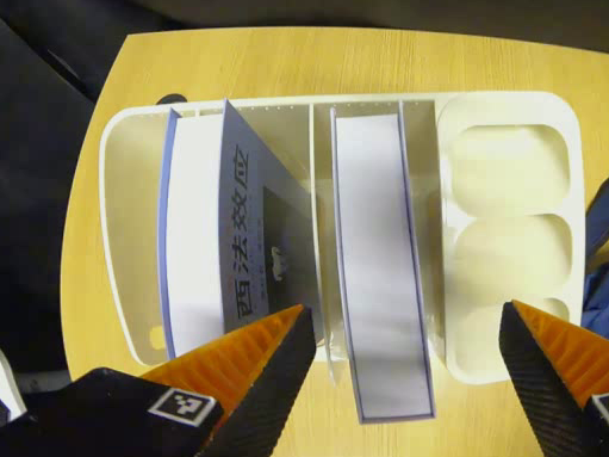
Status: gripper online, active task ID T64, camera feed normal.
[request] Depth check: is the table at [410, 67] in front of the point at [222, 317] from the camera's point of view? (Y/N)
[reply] N
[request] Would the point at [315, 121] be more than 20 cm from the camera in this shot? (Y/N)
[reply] Y
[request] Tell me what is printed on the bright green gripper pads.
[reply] The pads are orange, not green.
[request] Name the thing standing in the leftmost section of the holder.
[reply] It is a thick book with a dark cover.
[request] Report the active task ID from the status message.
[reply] The active task ID is T64.
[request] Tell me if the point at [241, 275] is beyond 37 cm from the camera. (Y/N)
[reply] N
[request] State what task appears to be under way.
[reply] Placing books into a desktop organizer or removing them.
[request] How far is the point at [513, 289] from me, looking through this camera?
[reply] 21.7 cm
